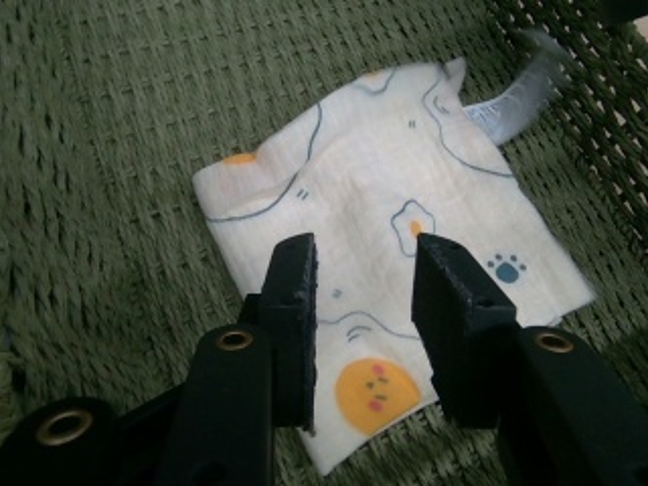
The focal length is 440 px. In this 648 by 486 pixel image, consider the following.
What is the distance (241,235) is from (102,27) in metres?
0.155

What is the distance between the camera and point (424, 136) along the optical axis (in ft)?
0.738

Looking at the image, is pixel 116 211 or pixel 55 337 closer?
pixel 55 337

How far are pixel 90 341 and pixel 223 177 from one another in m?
0.096

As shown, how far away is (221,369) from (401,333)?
14.1cm

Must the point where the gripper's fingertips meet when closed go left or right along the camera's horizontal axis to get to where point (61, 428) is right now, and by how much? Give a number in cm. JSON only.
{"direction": "left", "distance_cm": 4.4}

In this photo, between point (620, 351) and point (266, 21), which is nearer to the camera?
point (620, 351)

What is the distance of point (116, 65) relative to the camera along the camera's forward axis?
9.46 inches

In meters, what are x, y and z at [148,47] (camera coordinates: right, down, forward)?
(-0.099, -0.110, 0.247)

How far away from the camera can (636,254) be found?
0.777ft

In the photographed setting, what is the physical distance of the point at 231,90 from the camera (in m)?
0.244

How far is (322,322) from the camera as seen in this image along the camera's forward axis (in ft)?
0.635

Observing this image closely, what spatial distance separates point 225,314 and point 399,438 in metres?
0.097

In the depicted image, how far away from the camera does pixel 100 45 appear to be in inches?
9.58

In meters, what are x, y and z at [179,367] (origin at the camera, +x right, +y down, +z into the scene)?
(-0.064, 0.055, 0.193)

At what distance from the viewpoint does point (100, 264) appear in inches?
6.59

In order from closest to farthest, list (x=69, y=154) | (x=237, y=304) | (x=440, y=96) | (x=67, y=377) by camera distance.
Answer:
(x=67, y=377) < (x=69, y=154) < (x=237, y=304) < (x=440, y=96)

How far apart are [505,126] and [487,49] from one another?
63 millimetres

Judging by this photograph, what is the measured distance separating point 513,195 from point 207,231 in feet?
0.498

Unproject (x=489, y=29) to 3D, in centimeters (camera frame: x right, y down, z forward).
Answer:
(10.6, -13.7, 28.0)

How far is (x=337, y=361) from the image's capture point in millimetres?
188

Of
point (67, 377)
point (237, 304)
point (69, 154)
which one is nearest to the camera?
point (67, 377)

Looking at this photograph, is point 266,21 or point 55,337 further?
point 266,21

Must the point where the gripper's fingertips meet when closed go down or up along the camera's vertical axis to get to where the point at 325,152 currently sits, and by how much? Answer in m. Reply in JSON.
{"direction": "up", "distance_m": 0.051}

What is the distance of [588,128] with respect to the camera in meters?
0.241

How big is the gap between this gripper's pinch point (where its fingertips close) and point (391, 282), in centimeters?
8.9

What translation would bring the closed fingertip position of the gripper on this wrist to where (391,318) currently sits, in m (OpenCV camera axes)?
(0.019, 0.026, 0.082)
